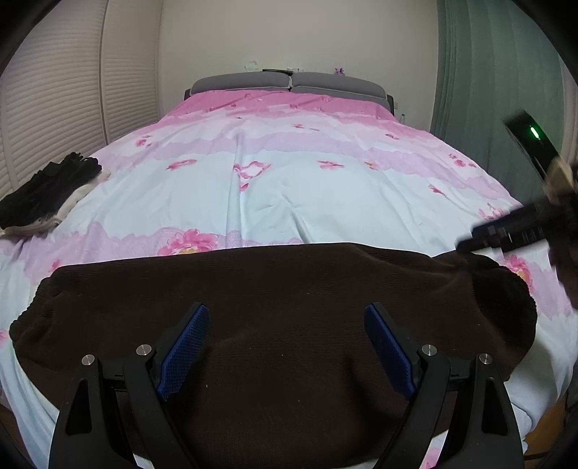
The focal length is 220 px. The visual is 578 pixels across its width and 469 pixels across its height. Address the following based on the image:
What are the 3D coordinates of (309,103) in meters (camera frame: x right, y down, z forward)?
(0.155, -0.916, 1.223)

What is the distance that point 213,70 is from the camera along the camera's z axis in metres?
1.633

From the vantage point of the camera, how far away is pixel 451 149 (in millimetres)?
667

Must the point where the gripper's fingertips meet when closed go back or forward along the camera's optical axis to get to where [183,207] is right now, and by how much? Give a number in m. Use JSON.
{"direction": "forward", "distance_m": 0.175}

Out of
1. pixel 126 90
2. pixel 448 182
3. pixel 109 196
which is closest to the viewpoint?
pixel 109 196

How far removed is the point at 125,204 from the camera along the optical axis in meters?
0.313

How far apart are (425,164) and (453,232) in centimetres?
29.7

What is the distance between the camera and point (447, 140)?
1532mm

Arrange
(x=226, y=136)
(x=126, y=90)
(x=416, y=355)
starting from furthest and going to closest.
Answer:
(x=126, y=90)
(x=226, y=136)
(x=416, y=355)

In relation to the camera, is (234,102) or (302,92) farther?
(302,92)

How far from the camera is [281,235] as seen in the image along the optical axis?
27.6cm

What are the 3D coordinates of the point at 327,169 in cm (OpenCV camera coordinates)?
(7.2, -13.0, 36.4)

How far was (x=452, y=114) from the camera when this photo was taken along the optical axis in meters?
1.354

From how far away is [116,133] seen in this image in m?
1.256

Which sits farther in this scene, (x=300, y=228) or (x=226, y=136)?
(x=226, y=136)

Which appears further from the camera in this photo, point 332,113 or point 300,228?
point 332,113

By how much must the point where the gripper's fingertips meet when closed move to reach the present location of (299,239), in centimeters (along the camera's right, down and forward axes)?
(1.8, -4.1, 14.2)

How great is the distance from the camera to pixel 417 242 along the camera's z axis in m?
0.272

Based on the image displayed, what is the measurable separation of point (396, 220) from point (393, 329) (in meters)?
0.254

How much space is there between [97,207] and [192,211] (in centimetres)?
23.7

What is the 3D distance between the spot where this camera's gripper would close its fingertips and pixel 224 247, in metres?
0.149

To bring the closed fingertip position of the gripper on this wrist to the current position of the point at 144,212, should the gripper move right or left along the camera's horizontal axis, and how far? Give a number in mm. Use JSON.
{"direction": "left", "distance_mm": 221}

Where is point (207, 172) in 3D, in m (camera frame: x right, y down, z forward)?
(-0.144, -0.135, 0.379)

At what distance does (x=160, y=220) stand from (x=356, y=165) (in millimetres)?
362

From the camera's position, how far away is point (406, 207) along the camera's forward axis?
1.060ft

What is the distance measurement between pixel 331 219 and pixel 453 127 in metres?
2.140

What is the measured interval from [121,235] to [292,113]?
0.910m
